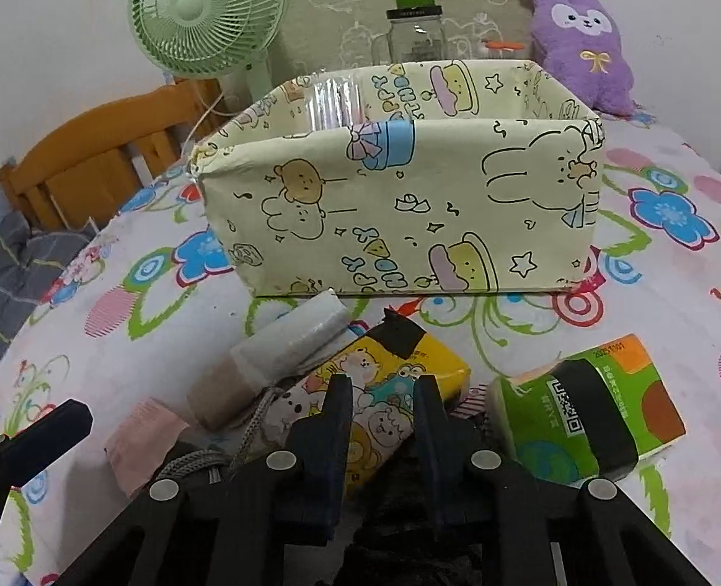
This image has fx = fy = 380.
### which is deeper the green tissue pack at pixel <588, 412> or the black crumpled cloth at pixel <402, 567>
the green tissue pack

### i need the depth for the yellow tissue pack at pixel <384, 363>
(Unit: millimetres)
148 millimetres

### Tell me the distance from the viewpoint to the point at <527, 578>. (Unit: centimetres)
4.4 centimetres

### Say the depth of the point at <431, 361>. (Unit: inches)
5.8 inches

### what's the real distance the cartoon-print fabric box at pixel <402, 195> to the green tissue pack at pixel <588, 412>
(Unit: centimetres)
11.4 centimetres

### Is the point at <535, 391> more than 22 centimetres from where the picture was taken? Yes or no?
no

